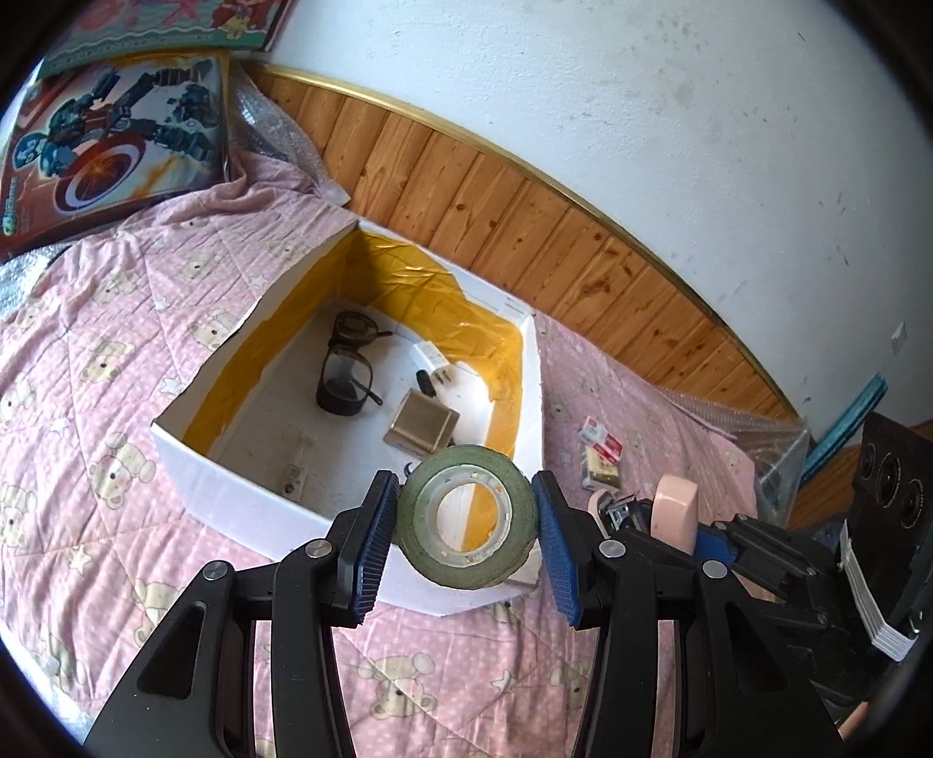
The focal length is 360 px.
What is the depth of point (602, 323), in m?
0.688
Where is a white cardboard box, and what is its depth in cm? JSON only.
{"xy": [234, 490], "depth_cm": 14.5}
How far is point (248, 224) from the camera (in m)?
0.431
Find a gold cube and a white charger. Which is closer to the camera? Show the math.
Gold cube: at (423, 423), depth ≈ 31.0 cm
White charger: at (429, 359), depth ≈ 41.1 cm
Depths: 31.0 < 41.1
Answer: gold cube
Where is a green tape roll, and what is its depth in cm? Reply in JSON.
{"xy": [467, 516], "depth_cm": 31.8}
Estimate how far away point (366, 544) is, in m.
0.081
